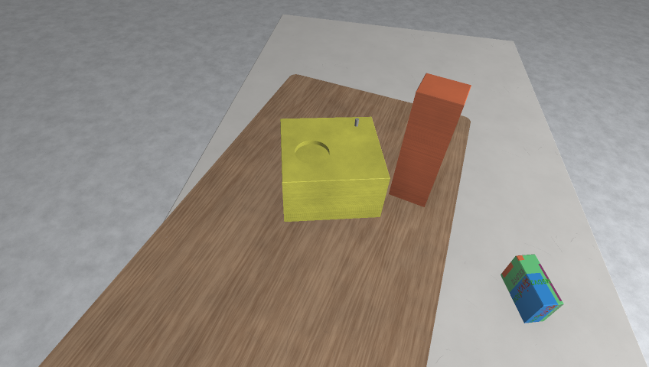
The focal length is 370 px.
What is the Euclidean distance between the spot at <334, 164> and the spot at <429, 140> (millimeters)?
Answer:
116
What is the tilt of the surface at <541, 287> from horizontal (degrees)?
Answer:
0
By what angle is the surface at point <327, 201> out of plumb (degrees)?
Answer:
0
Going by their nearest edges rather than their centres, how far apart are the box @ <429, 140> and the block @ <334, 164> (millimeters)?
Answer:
20
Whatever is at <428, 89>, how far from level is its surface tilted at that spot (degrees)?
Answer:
1
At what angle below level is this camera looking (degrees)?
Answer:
47
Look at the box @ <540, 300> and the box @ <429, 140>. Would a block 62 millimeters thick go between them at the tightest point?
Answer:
yep
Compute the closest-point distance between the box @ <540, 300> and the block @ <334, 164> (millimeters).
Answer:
160
